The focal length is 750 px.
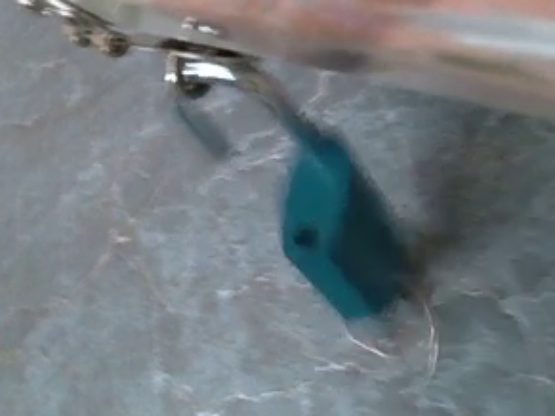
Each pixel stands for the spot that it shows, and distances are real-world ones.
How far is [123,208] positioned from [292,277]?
0.089 metres

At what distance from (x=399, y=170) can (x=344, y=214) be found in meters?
0.028

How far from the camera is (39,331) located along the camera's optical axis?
28.4 cm

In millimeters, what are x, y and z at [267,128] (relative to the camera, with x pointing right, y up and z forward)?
(-2, 20, 185)

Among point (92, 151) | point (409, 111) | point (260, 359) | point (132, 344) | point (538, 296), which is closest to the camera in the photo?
point (538, 296)

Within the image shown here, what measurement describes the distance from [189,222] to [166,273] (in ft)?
0.058

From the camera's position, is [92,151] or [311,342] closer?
[311,342]

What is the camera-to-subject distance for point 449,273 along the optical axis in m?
0.136

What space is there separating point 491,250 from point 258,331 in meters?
0.069

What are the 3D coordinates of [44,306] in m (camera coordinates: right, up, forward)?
(-0.086, -0.036, 0.282)

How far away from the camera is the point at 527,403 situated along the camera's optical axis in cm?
12.1

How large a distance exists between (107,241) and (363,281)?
0.136m

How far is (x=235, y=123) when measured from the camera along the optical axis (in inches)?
7.72

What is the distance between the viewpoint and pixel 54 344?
0.892 feet

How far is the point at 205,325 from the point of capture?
0.198 meters

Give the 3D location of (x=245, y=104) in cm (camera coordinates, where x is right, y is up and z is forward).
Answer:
(-0.8, 2.7, 19.4)

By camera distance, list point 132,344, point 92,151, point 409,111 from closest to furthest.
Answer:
point 409,111 < point 132,344 < point 92,151

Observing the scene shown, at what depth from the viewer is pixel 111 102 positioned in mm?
256

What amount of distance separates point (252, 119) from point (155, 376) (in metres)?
0.080

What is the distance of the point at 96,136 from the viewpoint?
0.863 ft

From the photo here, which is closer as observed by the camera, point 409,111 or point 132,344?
point 409,111

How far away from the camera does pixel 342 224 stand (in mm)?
125

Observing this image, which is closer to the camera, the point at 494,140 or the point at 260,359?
the point at 494,140
